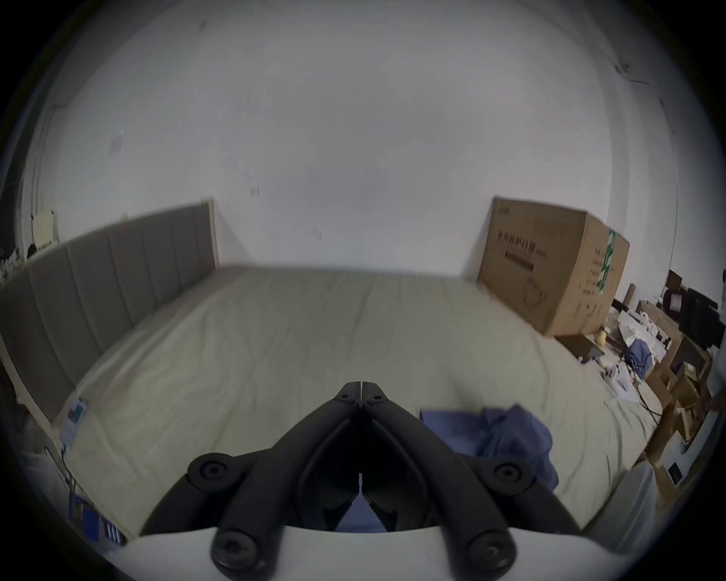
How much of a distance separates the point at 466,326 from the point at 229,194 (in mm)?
1231

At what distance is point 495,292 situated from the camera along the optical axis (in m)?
0.98

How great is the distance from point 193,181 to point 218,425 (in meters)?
1.22

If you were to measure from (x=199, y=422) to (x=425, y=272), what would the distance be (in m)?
1.14

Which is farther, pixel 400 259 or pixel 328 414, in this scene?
pixel 400 259

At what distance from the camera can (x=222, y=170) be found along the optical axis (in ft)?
2.77

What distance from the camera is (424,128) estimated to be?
82.4 cm

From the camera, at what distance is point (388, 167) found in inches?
35.86

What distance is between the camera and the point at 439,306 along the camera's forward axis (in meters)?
0.78

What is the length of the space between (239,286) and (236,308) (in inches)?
7.56

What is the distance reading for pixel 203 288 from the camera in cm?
75.8

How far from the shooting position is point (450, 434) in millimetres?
312

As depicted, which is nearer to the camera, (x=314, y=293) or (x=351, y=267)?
(x=314, y=293)

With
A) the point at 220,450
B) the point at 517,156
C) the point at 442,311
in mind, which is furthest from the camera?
the point at 517,156

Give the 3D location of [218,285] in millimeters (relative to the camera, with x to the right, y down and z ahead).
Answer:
(-623, -26, 791)

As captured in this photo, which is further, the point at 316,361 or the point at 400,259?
the point at 400,259

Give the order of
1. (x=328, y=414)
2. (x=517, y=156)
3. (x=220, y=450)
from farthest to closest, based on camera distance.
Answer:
(x=517, y=156) → (x=220, y=450) → (x=328, y=414)

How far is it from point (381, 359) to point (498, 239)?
92.6 cm

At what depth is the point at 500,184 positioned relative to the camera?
3.084 feet

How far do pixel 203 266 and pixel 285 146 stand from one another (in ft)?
2.35

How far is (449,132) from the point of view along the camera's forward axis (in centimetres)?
82.7

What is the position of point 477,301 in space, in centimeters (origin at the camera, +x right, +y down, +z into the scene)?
(49.4, 4.4, 85.0)

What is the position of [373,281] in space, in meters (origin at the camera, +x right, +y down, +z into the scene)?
(0.045, -0.046, 0.956)
